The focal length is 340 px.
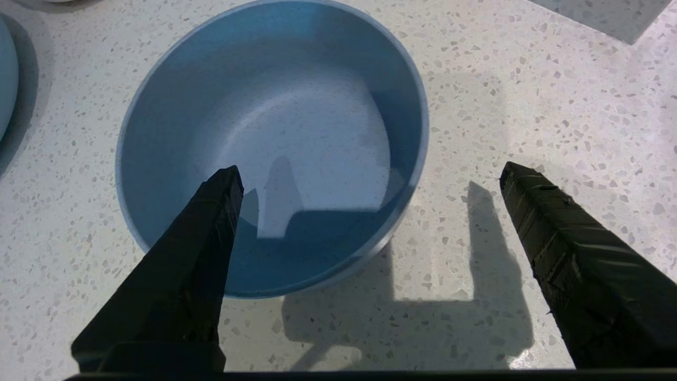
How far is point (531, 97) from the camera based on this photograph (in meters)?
0.165

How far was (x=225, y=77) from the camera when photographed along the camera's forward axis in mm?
176

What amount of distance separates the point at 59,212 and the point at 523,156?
0.261m

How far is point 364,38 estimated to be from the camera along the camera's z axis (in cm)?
15.0

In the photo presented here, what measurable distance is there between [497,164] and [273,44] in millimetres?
122

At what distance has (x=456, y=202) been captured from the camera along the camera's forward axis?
0.158 meters

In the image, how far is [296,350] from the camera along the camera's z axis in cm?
15.2

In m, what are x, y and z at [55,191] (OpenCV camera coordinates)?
(-0.175, -0.002, 0.216)

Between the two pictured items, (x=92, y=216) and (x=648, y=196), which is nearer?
(x=648, y=196)

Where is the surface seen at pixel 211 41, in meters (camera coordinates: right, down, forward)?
(-0.059, -0.073, 0.163)

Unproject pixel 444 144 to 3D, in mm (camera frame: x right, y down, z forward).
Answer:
(53, -25, 167)

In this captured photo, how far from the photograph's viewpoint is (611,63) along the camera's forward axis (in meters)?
0.162

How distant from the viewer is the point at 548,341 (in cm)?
13.7

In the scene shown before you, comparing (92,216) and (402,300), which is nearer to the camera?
(402,300)

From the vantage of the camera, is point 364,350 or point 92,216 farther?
point 92,216

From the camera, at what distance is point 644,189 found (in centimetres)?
14.5

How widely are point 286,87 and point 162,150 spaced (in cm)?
7.1

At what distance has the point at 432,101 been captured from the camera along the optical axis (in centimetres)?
17.5

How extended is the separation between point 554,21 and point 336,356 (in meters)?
0.195

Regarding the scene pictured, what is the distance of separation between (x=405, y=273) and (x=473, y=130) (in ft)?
0.249

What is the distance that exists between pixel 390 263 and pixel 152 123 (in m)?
0.126
